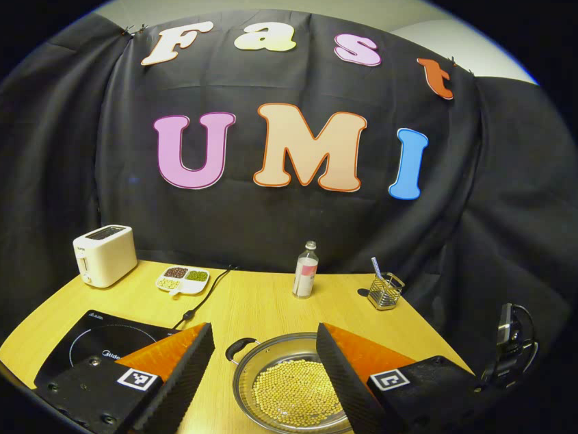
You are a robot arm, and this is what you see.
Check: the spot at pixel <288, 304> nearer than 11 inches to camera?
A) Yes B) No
B
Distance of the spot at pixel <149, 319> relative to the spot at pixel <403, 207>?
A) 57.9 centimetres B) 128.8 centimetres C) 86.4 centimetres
C
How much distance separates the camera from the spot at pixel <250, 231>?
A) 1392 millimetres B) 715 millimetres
B
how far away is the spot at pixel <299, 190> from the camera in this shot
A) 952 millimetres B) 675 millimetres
B
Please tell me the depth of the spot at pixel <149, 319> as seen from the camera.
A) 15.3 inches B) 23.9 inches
A
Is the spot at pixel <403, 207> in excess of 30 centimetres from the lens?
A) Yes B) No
A
